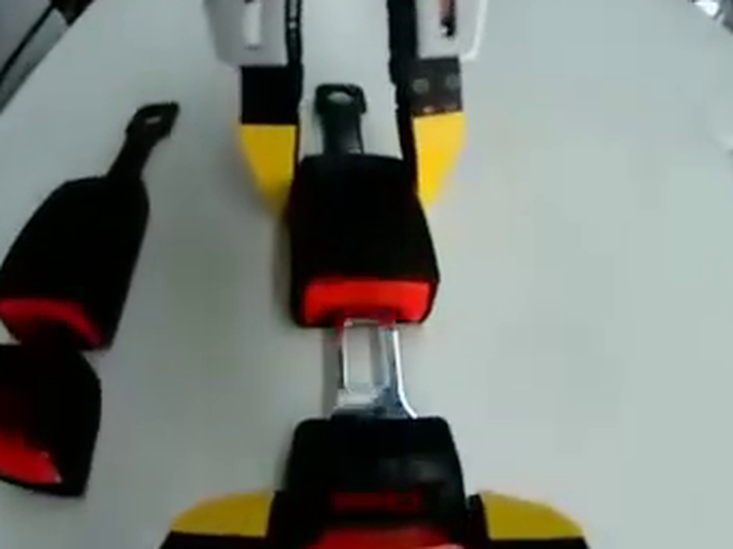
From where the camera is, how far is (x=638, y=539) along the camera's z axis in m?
0.128

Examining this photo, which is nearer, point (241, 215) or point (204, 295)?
point (204, 295)

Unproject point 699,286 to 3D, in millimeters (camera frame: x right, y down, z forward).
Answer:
(184, 4, 205)

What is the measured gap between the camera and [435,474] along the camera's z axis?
0.367ft

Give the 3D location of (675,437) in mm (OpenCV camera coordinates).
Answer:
(132, 68, 153)

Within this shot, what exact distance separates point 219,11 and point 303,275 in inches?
3.75

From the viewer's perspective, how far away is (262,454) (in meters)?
0.138

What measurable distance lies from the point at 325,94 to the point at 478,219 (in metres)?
0.114

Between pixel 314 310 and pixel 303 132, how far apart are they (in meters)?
0.117

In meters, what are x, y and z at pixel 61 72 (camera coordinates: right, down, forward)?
(-0.231, -0.158, 0.268)

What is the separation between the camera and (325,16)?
332mm

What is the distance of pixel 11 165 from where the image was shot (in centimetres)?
20.6

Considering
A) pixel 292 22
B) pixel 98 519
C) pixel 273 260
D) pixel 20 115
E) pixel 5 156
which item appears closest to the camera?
pixel 98 519

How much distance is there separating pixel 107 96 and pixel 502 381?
284mm

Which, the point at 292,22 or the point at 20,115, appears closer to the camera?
the point at 292,22

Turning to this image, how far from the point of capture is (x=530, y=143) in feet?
0.829

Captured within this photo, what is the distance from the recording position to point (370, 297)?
0.502 ft

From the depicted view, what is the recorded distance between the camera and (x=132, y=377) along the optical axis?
14.7cm

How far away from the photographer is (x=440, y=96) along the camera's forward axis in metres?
0.159

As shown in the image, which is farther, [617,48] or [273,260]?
[617,48]

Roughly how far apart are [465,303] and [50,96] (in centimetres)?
30.4

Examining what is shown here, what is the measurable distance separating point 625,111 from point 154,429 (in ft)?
1.218

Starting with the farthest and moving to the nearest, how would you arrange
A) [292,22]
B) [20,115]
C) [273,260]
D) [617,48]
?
[617,48] → [20,115] → [273,260] → [292,22]
